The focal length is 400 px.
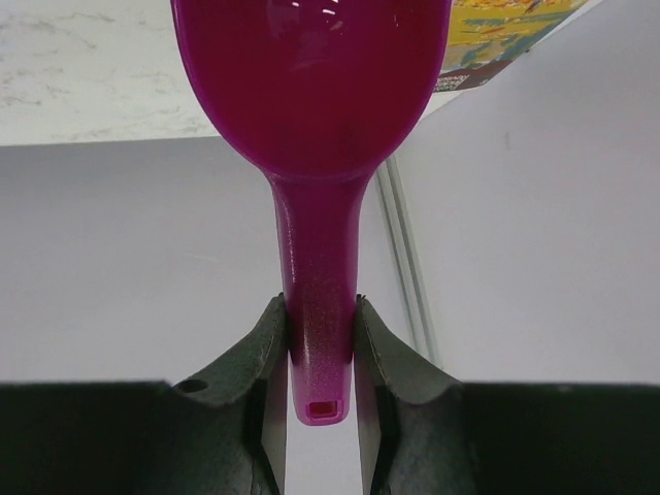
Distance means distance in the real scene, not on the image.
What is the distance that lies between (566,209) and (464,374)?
0.925 ft

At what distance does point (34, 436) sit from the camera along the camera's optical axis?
0.03m

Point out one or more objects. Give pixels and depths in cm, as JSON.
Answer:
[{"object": "magenta scoop", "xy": [310, 72], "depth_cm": 8.7}]

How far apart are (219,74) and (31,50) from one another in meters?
0.26

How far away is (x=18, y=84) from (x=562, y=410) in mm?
382

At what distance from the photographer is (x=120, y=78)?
0.31 m

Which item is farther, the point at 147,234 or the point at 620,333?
the point at 147,234

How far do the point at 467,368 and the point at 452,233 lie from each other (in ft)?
0.64

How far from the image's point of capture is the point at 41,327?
432 millimetres

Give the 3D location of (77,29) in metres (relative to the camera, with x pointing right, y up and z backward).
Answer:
(-0.156, 0.137, -0.249)

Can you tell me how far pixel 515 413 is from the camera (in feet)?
0.11

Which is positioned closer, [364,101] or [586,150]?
[364,101]

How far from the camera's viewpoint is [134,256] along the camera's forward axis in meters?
0.48

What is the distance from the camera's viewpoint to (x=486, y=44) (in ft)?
1.10

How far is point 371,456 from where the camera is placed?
86 millimetres

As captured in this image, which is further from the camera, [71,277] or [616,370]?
[71,277]

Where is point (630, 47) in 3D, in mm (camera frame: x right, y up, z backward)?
(260, 173, -344)

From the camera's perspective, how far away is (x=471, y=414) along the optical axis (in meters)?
0.04
